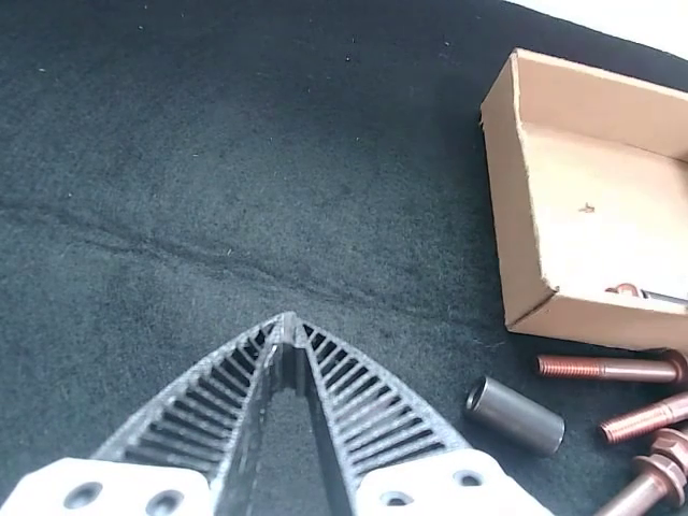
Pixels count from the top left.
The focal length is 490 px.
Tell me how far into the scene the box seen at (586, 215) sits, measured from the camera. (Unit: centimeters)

25.2

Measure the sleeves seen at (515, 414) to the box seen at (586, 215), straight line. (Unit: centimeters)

13.2

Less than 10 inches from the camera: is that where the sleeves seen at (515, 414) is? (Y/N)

Y

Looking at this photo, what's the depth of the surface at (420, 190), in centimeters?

23.2

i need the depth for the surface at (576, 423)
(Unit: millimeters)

191

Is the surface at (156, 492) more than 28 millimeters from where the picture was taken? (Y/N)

Y

